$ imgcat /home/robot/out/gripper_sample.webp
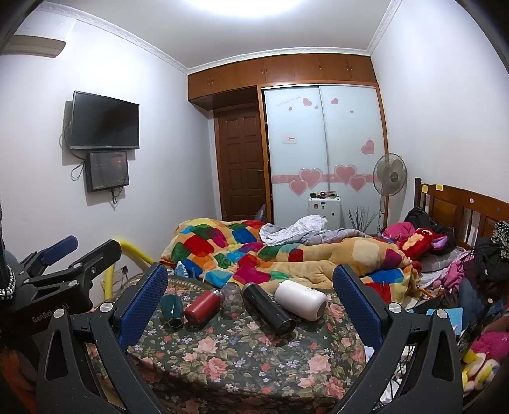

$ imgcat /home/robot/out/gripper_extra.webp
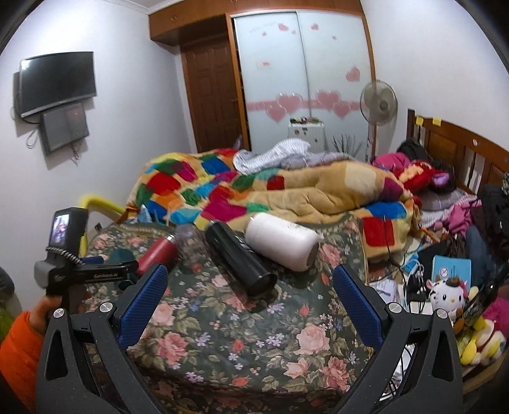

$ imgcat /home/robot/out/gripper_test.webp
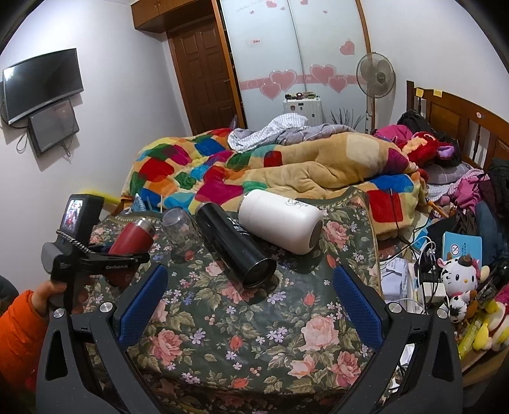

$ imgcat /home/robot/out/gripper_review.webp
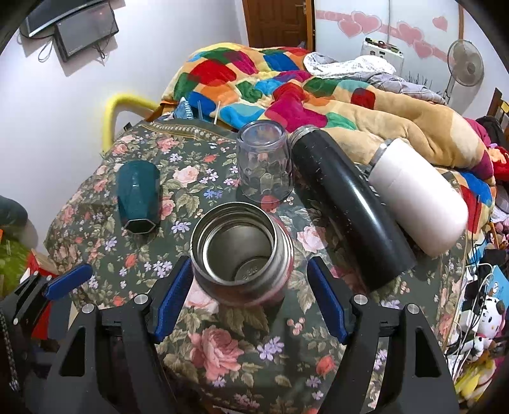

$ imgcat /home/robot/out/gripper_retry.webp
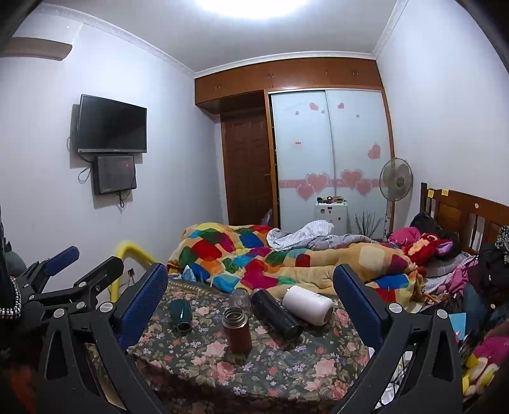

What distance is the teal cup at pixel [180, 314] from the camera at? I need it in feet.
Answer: Its depth is about 1.6 feet.
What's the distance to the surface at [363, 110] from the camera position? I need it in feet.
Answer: Approximately 6.2 feet.
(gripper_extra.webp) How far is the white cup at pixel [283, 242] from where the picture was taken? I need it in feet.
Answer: Roughly 1.1 feet from the viewpoint.
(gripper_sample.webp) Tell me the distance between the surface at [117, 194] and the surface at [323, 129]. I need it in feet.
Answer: Roughly 7.5 feet.
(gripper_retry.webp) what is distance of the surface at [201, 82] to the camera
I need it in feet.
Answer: Depth: 7.9 feet.
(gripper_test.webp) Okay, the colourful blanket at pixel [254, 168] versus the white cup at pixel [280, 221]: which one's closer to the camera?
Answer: Pretty sure it's the white cup.
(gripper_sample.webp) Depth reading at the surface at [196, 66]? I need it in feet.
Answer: The depth is 7.2 feet.
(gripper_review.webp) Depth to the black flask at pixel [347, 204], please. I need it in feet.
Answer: Its depth is about 0.6 feet.
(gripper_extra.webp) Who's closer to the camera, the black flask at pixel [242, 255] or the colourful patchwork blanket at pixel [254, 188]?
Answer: I'd say the black flask.
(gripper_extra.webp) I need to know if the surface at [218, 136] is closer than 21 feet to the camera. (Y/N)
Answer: Y
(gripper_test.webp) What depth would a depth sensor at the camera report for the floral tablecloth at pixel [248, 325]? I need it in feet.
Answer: About 0.8 feet.
